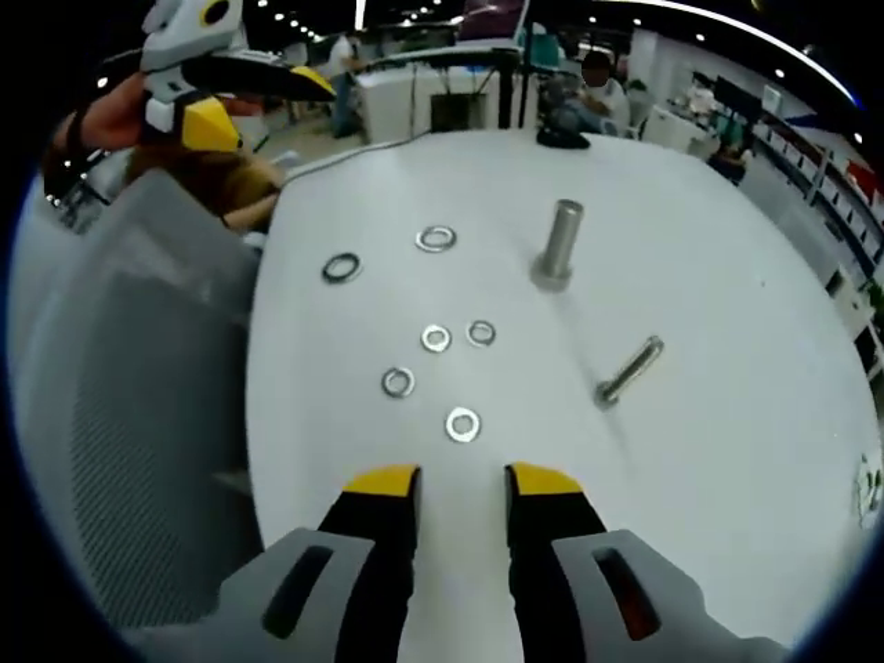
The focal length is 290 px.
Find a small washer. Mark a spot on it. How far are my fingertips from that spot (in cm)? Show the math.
Where the fingertips would meet: at (460, 471), depth ≈ 12.5 cm
Small washer: at (463, 423), depth ≈ 15.4 cm
Ahead = object depth − fingertip depth = 15.4 − 12.5 = 2.9 cm
Right of the fingertips ≈ 0.2 cm
Down from the fingertips ≈ -1.5 cm
Distance = √(ahead² + right² + down²) = √(2.9² + 0.2² + (-1.5)²) = 3.3 cm
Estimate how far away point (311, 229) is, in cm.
26.5
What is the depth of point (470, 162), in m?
0.349
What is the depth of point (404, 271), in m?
0.222
